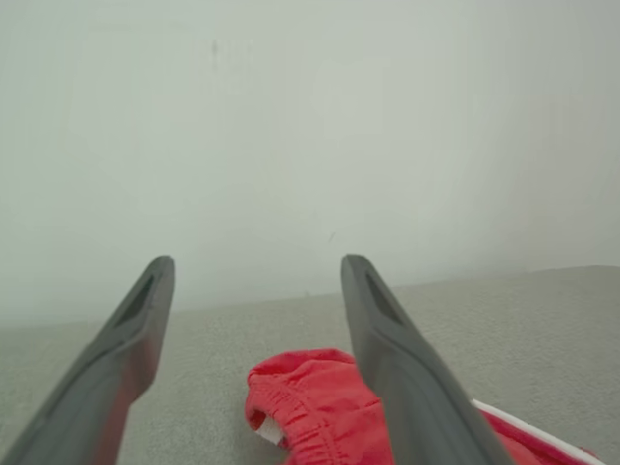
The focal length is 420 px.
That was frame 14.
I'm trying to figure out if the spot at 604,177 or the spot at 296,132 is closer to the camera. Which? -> spot at 296,132
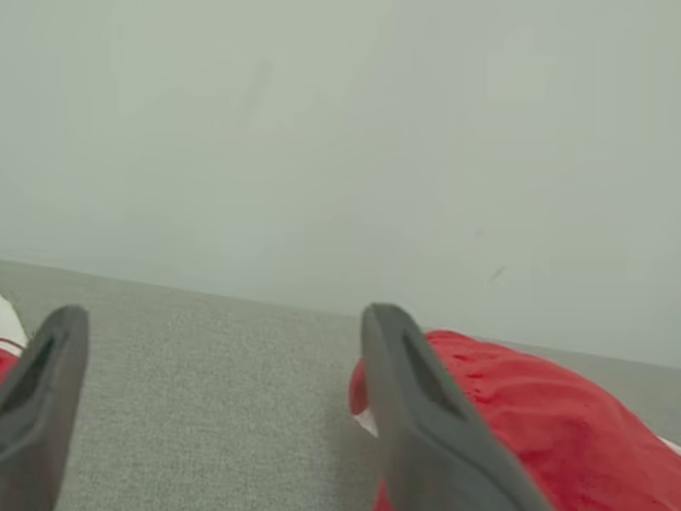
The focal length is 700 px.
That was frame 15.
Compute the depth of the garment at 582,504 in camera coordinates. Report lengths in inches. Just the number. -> 9.7
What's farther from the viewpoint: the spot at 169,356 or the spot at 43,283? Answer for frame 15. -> spot at 43,283
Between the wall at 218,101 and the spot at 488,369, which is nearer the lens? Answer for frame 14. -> spot at 488,369
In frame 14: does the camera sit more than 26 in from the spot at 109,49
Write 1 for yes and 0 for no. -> 0
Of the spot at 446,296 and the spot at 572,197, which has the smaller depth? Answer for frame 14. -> spot at 446,296
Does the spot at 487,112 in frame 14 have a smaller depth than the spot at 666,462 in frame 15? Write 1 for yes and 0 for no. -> 0
